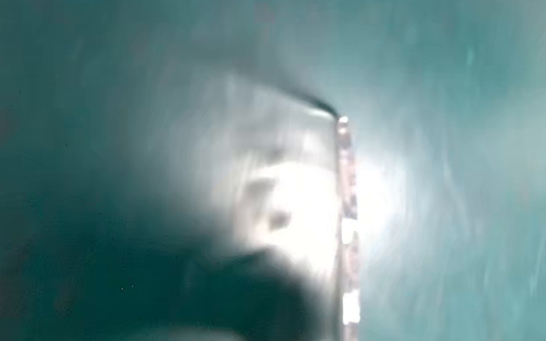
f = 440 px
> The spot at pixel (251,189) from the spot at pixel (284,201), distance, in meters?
Around 0.007m.
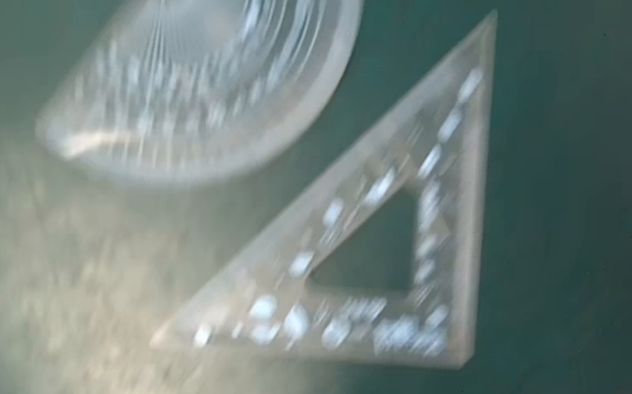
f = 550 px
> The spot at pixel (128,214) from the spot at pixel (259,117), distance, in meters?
Around 0.047m.
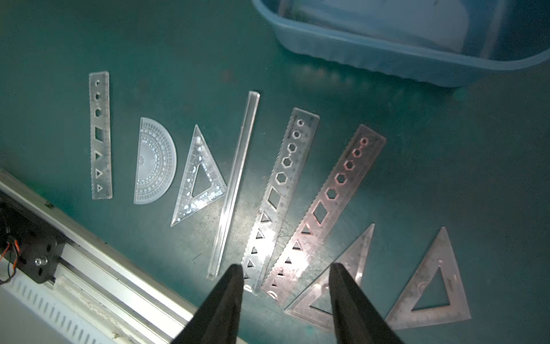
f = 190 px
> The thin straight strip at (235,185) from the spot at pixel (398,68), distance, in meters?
Around 0.209m.
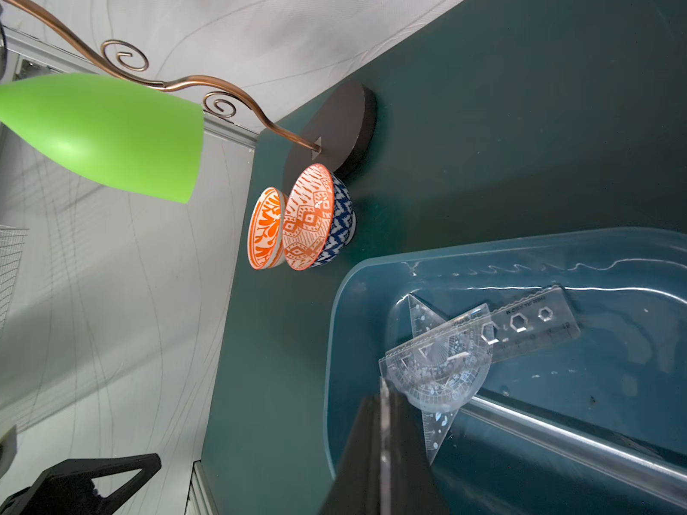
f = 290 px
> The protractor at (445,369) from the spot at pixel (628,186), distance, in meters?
Around 0.165m.
